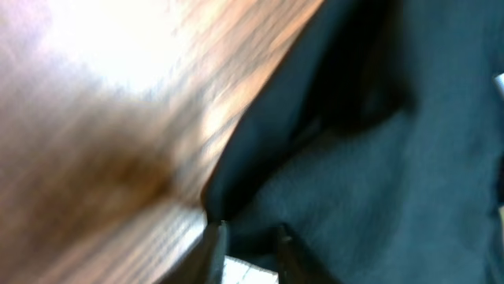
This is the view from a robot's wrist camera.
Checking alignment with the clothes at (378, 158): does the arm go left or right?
Right
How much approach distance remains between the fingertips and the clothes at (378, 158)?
Approximately 6.0 cm
